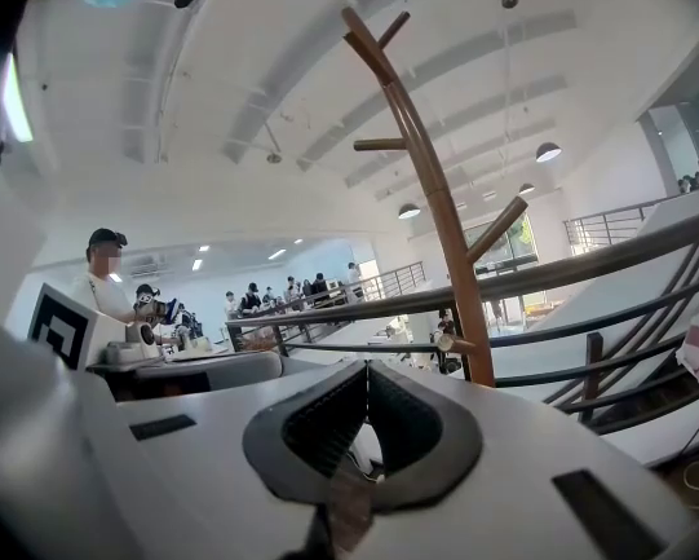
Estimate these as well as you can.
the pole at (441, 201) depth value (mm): 196
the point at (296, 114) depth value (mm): 2334
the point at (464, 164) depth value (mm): 4225
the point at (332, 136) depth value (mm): 2997
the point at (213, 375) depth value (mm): 115
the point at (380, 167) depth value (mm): 4055
